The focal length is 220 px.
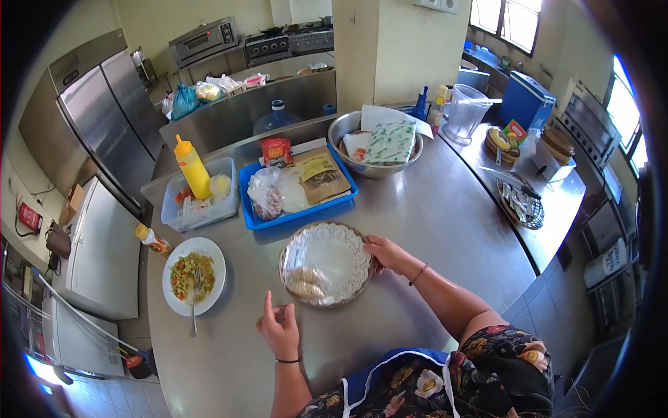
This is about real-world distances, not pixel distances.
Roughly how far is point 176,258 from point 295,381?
0.472 m

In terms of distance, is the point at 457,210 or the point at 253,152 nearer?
the point at 457,210

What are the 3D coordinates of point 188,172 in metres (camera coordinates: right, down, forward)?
(-0.421, -0.134, 0.550)

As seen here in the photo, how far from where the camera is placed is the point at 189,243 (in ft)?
1.783

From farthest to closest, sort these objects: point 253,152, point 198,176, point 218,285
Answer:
point 253,152 → point 198,176 → point 218,285

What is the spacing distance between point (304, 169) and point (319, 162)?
53 millimetres

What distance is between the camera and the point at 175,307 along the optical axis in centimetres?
42.6

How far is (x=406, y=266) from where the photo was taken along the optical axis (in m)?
0.404

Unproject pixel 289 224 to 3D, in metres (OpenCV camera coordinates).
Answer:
(-0.102, 0.024, 0.591)

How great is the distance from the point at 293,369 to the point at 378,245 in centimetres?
32.2

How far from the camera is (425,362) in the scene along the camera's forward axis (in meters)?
0.213

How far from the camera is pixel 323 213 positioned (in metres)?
0.602

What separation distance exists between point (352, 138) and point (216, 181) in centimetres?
46.4

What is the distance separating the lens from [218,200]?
0.609 metres

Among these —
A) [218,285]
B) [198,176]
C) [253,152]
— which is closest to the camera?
[218,285]

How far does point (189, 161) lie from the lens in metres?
0.530

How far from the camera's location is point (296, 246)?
0.518 metres

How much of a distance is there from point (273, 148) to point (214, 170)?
217mm

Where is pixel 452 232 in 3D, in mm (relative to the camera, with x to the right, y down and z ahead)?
(364, 47, 544)

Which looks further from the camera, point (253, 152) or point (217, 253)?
point (253, 152)

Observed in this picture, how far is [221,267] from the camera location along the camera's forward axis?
498 mm

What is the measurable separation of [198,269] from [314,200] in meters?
0.386
